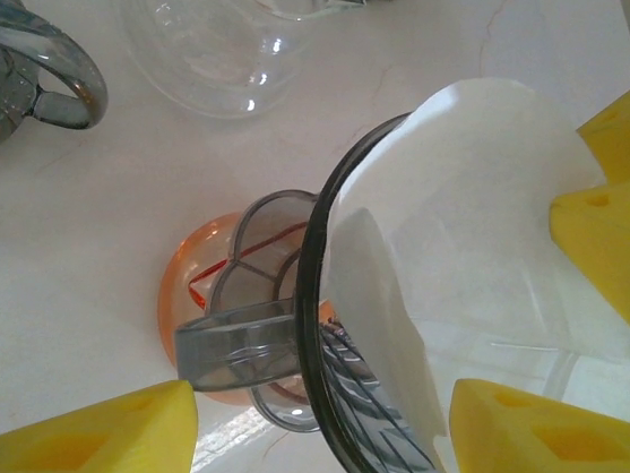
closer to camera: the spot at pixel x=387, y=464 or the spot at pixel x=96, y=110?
I'd say the spot at pixel x=387, y=464.
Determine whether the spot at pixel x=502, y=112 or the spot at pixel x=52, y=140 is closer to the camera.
The spot at pixel x=502, y=112 is nearer.
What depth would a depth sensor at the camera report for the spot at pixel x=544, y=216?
124 millimetres from the camera.
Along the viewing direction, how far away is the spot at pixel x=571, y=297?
Somewhere near 128 millimetres.
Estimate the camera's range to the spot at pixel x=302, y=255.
Roughly 94 millimetres from the viewpoint.
